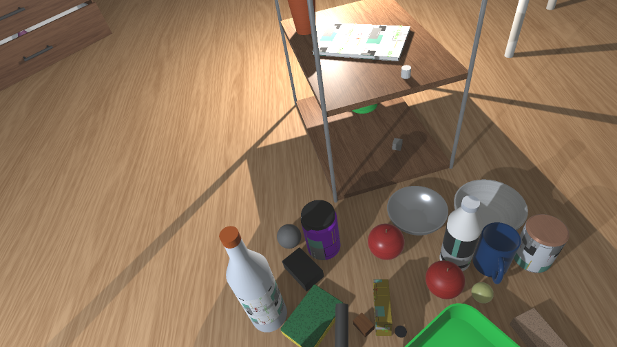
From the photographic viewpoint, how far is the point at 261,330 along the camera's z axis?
0.784 metres

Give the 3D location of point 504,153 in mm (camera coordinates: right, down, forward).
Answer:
(518, -54, 1021)

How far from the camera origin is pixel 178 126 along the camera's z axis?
4.222 feet

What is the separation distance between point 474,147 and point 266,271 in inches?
27.24

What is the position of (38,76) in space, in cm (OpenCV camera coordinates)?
(-115.7, -41.4, 165.2)

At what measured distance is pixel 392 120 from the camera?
1.142 meters

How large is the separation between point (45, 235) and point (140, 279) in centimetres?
35.1

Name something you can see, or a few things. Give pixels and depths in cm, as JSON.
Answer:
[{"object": "mug", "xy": [493, 257], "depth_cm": 75.0}, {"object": "ball", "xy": [288, 236], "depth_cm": 87.2}, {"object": "bowl", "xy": [417, 210], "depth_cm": 93.1}, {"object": "box", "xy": [382, 308], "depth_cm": 71.4}]

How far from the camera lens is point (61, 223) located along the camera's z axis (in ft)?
3.480

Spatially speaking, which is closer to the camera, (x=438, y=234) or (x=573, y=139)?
(x=438, y=234)

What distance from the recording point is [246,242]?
0.938m

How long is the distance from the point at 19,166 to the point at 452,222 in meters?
1.324

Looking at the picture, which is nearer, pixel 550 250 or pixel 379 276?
pixel 550 250

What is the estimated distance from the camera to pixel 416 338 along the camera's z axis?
680 millimetres

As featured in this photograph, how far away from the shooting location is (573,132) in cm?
103.8

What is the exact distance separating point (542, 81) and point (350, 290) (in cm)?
91.1

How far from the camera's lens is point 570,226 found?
854mm

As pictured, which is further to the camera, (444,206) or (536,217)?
(444,206)
